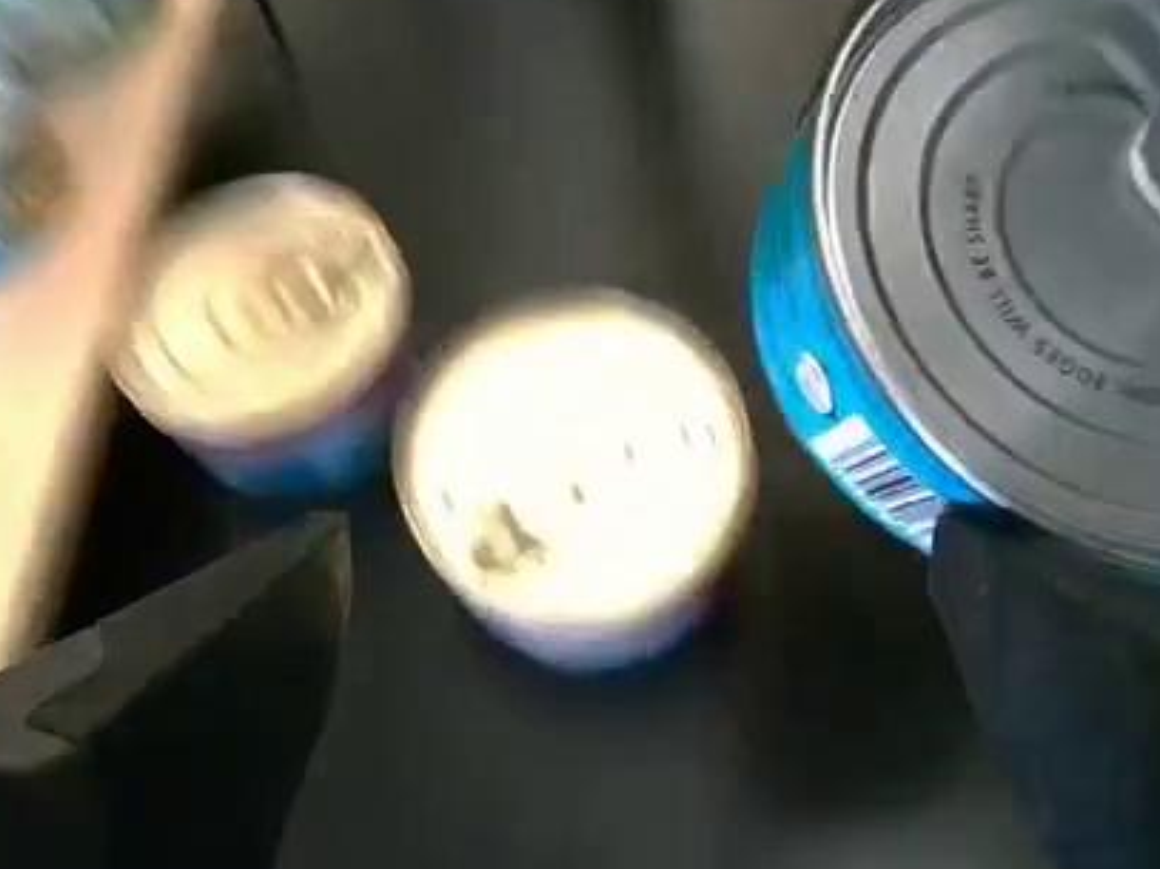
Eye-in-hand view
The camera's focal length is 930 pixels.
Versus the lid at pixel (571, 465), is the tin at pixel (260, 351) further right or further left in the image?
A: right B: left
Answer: B: left
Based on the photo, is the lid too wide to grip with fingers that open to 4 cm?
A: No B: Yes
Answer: B: Yes
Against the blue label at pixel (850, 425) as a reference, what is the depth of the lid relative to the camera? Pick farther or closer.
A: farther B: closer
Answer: A: farther
